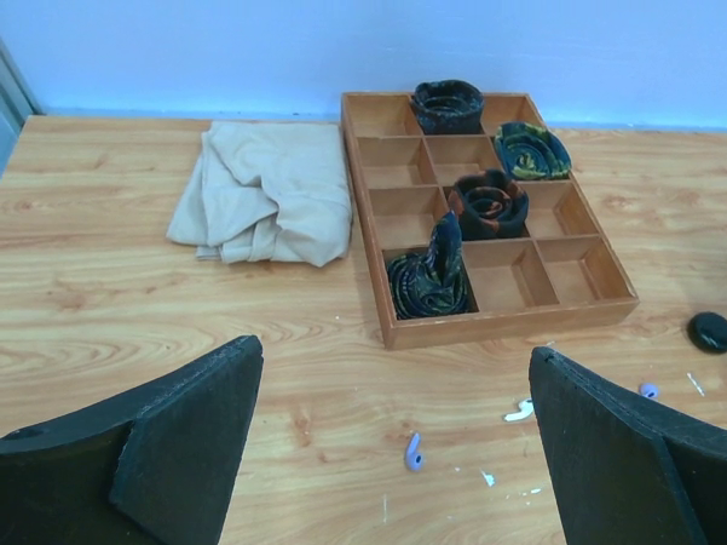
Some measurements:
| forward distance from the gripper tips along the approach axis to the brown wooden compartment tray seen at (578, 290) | 26.9 cm |
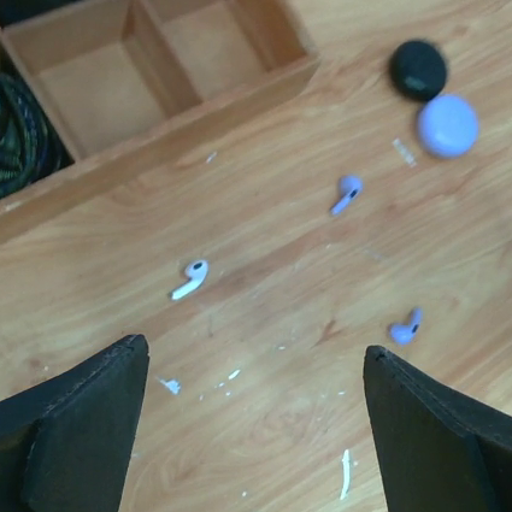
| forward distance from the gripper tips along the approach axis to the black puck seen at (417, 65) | 29.0 cm |
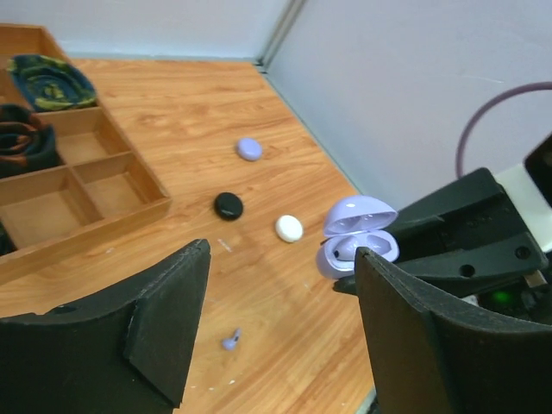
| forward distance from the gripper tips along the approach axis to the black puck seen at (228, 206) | 25.8 cm |
